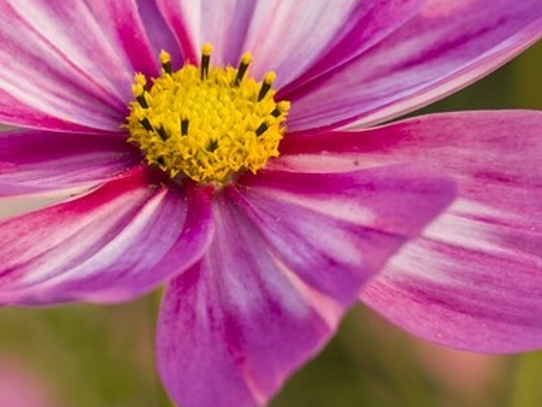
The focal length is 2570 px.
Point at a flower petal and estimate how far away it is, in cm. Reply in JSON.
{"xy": [514, 224], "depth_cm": 20.3}
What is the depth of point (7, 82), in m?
0.221
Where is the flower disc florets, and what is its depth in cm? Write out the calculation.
Location: (206, 119)
Opposite edges: (128, 116), (285, 122)
Size in pixels = √((285 − 128)² + (122 − 116)²) = 157 px
Actual size ≈ 1.4 cm
Distance from the camera = focal length × actual size / size in pixels = 2570 × 1.4 / 157 = 22.9 cm
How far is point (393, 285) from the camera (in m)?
0.202
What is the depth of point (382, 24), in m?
0.218
